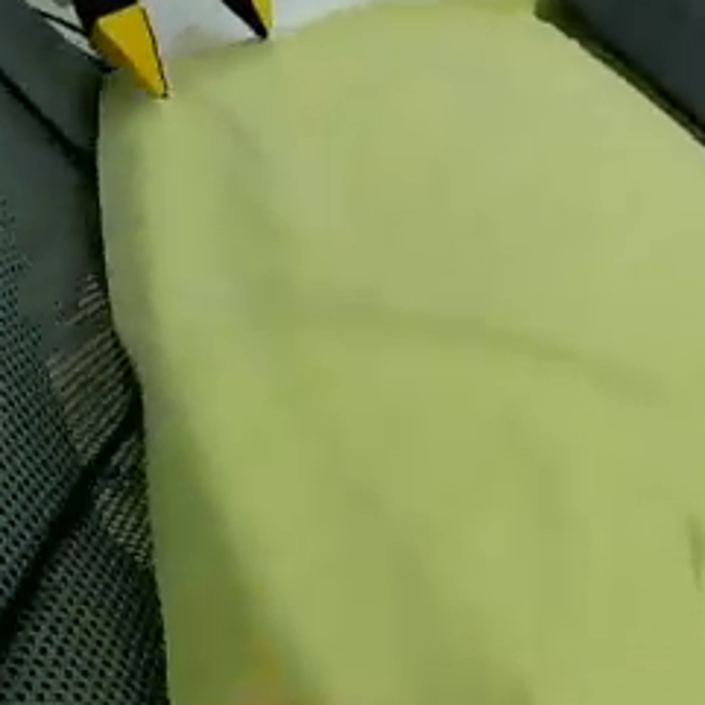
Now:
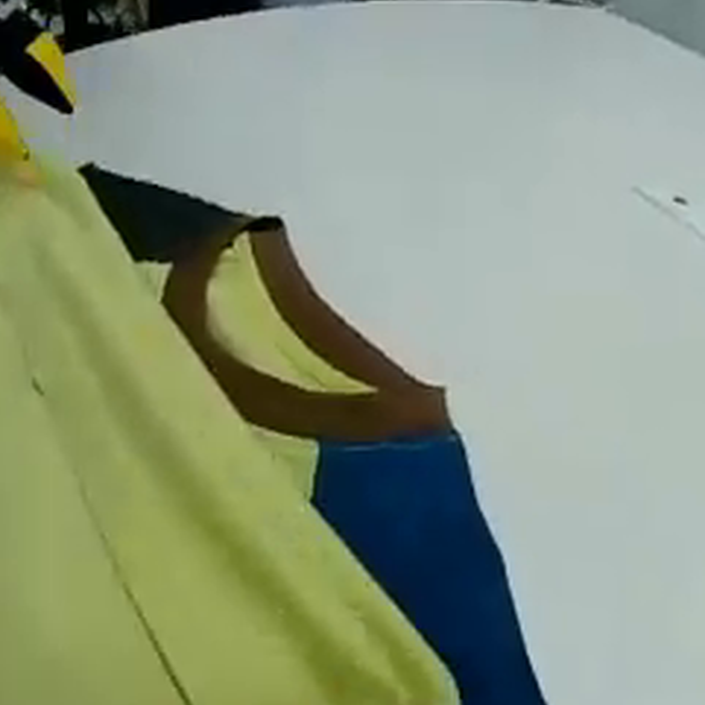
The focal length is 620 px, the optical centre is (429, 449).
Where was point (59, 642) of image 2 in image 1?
out of view
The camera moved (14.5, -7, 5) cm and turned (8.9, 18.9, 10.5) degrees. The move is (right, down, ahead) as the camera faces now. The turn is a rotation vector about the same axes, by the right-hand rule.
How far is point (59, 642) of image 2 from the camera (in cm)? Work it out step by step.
Same point in image 1: out of view, so can't triangulate
Estimated depth ~ 14.6 cm
